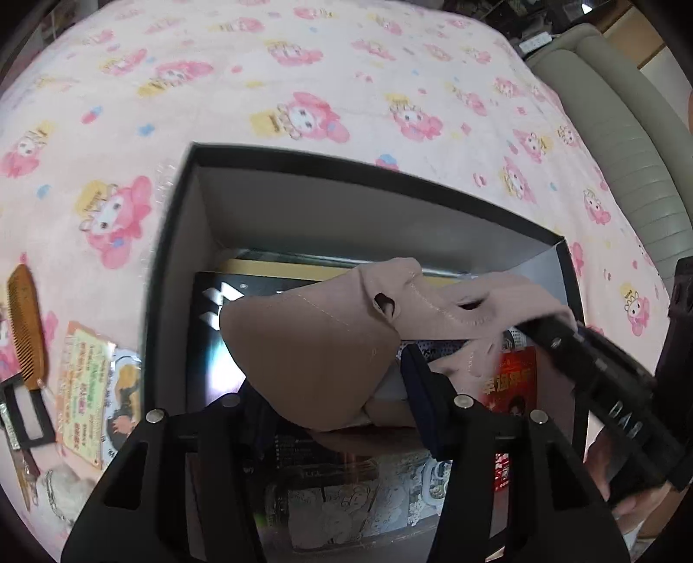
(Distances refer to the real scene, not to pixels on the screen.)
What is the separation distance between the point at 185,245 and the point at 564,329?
20.2 cm

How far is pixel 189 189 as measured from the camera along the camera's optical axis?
107 mm

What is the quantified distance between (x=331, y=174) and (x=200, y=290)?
0.101 meters

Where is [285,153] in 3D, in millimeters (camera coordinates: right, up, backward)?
(-28, 62, -115)

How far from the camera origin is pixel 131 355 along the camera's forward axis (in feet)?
0.470

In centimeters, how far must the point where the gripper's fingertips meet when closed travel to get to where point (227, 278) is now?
8.2

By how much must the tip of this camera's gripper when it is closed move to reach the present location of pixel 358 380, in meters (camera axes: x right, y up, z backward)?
(0.006, -0.007, 0.024)

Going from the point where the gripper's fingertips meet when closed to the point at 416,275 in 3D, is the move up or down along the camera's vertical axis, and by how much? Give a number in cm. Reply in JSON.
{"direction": "up", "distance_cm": 3.8}

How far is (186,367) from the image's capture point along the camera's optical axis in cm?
12.8

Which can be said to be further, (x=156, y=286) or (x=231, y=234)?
(x=231, y=234)

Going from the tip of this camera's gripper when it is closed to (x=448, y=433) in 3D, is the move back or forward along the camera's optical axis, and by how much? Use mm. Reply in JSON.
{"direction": "back", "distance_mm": 63}

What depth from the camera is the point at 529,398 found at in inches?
7.57

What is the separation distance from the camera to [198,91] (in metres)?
0.211

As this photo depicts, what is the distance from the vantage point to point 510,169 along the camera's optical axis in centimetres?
33.8

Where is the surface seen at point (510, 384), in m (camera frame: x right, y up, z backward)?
(0.146, -0.090, -0.189)

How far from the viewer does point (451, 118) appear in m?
0.332

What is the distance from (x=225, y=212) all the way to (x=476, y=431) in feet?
0.545

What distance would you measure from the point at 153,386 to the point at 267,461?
85mm

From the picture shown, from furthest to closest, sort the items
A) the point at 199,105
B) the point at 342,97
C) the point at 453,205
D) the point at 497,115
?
1. the point at 497,115
2. the point at 342,97
3. the point at 199,105
4. the point at 453,205

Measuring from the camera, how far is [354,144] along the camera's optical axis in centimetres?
25.5

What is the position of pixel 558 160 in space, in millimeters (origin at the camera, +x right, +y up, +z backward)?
(433, 246, -366)

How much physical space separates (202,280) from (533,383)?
11.56 inches

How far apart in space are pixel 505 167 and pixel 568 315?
32.1cm

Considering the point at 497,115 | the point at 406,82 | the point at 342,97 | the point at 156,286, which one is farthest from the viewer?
the point at 497,115

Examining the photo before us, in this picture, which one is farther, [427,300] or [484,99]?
[484,99]

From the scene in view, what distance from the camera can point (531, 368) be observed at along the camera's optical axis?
0.201 metres

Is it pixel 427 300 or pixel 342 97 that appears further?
pixel 342 97
